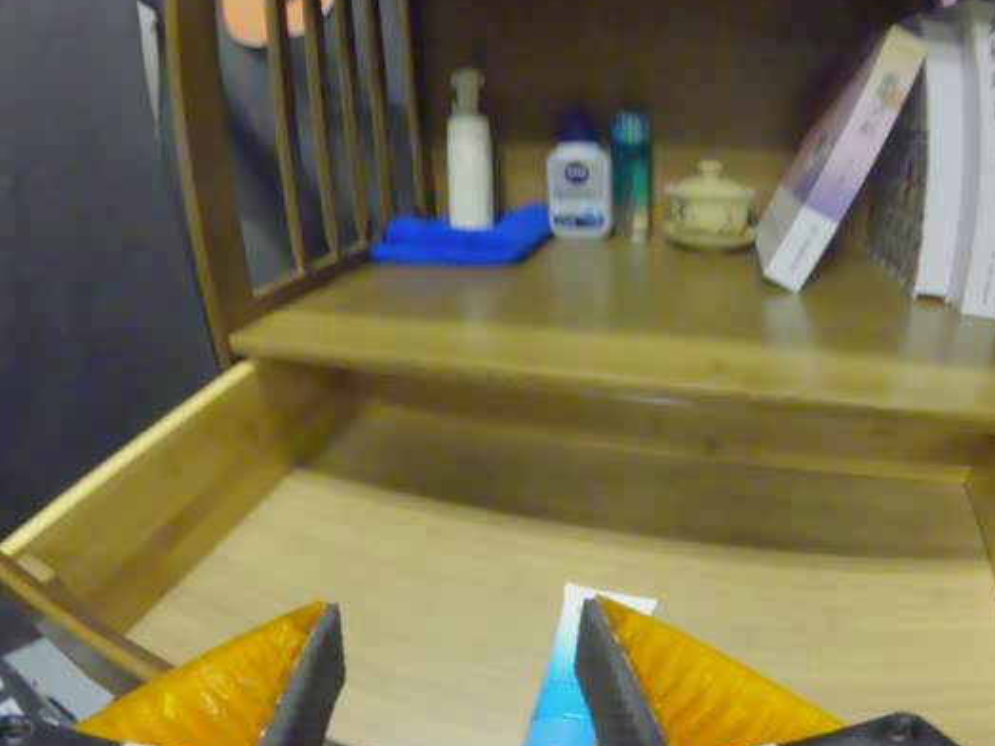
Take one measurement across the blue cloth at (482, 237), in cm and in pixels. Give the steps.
Physical span ≈ 16.2 cm
Opposite edges: (371, 250), (549, 230)
Span in the image = √((549 - 371)² + (250 - 230)²) = 179 px
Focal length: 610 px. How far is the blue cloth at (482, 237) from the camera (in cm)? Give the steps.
Depth = focal length · physical span / span in the image = 610 · 16.2 / 179 = 55.2 cm
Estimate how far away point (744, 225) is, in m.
0.483
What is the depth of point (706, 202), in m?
0.470
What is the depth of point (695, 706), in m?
0.091
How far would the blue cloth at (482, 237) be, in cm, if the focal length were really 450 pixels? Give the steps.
Depth = focal length · physical span / span in the image = 450 · 16.2 / 179 = 40.7 cm
